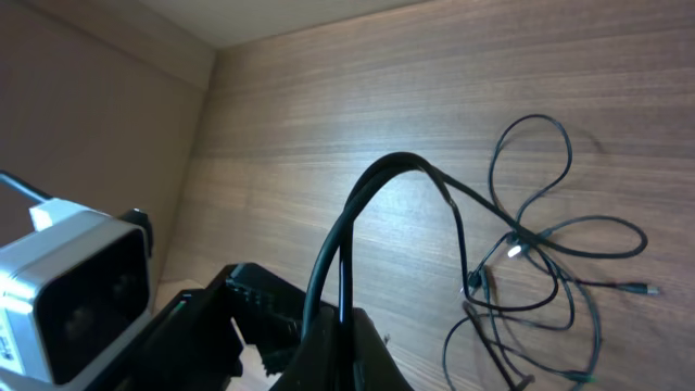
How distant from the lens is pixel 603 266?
1.167 feet

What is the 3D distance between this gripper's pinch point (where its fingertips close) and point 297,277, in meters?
0.51

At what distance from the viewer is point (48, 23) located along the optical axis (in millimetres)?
627

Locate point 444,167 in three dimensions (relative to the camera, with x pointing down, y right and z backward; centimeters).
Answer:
(-3.6, 13.6, -47.7)

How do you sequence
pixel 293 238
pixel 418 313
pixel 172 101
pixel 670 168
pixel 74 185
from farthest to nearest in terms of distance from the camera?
pixel 172 101
pixel 74 185
pixel 293 238
pixel 418 313
pixel 670 168

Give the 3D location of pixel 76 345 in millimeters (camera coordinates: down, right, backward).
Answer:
(51, -91, -118)

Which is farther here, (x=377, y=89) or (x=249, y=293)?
(x=377, y=89)

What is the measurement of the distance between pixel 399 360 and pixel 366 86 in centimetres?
41.7

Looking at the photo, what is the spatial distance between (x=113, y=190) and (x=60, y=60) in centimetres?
26.2

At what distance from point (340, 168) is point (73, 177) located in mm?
539

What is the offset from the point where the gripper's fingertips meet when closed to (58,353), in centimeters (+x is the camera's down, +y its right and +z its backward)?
(1.6, -9.1, -1.7)

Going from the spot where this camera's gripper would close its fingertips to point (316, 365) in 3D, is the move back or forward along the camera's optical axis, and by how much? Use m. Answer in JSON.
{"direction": "back", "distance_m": 0.033}

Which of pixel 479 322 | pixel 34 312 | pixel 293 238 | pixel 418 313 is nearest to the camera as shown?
pixel 34 312

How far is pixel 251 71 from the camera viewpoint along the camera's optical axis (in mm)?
785

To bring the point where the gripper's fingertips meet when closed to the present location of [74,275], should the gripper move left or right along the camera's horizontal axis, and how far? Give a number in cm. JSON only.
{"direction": "left", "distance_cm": 8.3}

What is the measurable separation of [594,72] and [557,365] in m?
0.32

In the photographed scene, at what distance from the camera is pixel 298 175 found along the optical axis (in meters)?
0.64

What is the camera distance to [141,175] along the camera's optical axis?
78.6cm

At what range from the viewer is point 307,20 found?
677 mm

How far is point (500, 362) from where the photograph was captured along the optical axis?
394 mm

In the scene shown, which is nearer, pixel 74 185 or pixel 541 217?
pixel 541 217

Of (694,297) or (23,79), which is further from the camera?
(23,79)

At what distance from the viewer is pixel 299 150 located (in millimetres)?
647

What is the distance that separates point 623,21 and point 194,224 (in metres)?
0.81

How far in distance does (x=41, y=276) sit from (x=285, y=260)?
52.2 centimetres

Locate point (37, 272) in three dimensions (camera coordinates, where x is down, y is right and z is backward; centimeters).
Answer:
(2.2, -8.9, -10.1)

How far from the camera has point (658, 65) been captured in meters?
0.36
